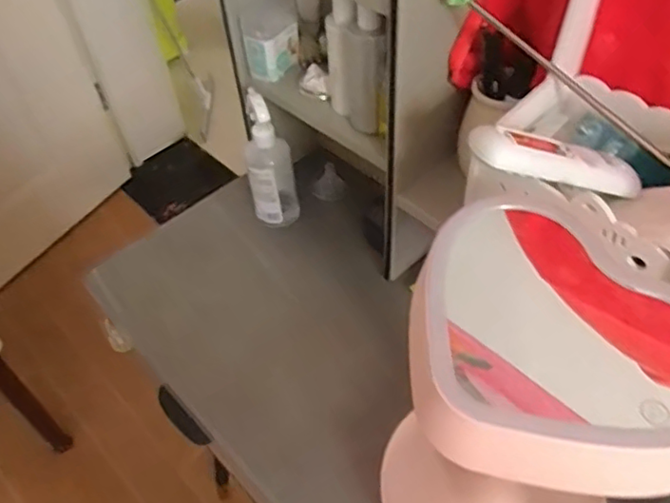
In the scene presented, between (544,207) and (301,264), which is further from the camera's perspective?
(301,264)

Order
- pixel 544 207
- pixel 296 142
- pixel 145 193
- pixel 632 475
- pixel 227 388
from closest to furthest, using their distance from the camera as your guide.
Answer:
pixel 632 475, pixel 544 207, pixel 227 388, pixel 296 142, pixel 145 193

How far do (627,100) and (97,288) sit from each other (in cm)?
63.1

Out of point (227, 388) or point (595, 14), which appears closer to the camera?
point (595, 14)

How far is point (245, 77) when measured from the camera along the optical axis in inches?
29.34

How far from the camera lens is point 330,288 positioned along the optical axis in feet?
2.64

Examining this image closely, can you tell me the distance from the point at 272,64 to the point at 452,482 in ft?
1.58

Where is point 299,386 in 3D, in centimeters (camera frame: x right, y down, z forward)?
(-4.3, 16.5, 74.0)

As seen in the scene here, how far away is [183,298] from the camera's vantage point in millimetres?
799

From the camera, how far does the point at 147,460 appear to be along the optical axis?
1.51 meters

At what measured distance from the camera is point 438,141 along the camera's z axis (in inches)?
24.72

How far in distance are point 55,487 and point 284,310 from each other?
38.33 inches

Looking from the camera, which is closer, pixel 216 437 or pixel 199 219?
pixel 216 437

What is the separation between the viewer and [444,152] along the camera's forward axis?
64.3 centimetres

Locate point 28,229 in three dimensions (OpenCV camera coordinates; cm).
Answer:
(-85.1, -6.0, 168.5)

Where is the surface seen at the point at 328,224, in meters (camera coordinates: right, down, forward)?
(-0.009, -0.036, 0.823)

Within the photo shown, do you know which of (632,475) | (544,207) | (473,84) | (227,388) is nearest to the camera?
(632,475)

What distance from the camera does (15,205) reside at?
163.0 cm

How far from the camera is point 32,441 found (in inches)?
55.42

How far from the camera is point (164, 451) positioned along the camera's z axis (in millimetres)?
1519

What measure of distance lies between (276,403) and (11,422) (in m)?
0.97

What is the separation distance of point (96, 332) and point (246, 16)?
4.358ft

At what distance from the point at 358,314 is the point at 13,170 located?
4.090 ft
